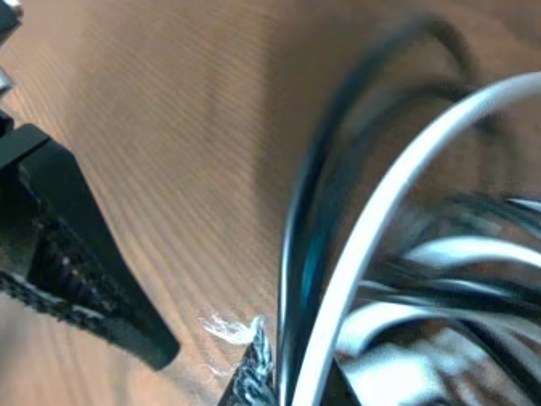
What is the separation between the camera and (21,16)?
59.5cm

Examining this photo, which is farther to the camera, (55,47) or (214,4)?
(55,47)

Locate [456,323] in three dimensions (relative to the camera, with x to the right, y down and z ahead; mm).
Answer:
(63, 41, 175)

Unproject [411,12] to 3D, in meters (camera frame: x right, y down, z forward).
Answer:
(0.063, -0.085, 0.230)

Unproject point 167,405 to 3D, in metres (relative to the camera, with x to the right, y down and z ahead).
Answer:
(-0.051, 0.102, 0.261)

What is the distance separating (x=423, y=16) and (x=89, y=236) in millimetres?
165

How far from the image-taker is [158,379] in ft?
0.890

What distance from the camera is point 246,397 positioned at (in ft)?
0.232

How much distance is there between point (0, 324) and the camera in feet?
1.342

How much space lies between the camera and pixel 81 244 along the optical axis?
0.160 meters

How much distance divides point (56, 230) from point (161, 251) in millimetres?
140

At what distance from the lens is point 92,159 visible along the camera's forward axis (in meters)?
0.385

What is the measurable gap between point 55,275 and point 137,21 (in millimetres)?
280

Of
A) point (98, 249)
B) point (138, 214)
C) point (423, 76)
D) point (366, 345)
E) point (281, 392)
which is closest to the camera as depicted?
point (281, 392)

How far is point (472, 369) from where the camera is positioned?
0.170 meters

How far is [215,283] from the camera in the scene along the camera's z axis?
263 millimetres

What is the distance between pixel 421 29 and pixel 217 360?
176 millimetres

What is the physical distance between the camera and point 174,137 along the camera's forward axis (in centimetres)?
32.3

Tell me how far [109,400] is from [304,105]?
0.640 ft

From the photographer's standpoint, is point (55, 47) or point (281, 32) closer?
point (281, 32)

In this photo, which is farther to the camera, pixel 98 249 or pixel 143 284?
pixel 143 284

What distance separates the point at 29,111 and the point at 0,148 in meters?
0.376

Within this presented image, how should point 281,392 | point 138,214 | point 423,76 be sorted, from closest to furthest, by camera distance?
point 281,392 → point 423,76 → point 138,214
